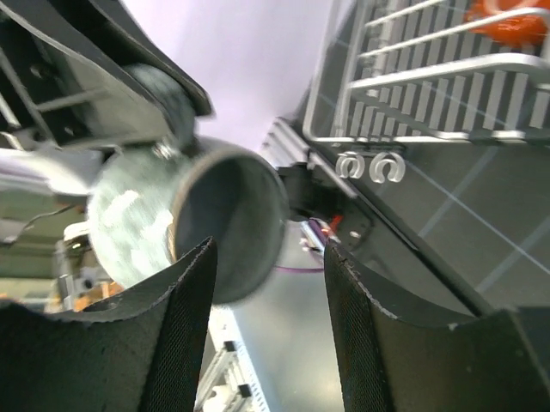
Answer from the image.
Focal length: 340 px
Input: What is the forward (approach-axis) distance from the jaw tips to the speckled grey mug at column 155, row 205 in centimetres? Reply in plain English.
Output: Roughly 1.0 centimeters ahead of the tips.
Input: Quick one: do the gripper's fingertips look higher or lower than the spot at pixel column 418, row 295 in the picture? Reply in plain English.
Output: The gripper's fingertips are higher in the picture.
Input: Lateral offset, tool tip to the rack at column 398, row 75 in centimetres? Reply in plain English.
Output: 9.9 centimeters right, more or less.
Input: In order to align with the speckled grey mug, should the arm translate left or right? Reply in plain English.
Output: The answer is left.
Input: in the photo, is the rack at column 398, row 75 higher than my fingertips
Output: Yes.
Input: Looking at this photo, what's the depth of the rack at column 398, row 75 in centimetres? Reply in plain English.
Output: Estimated at 26.5 centimeters.
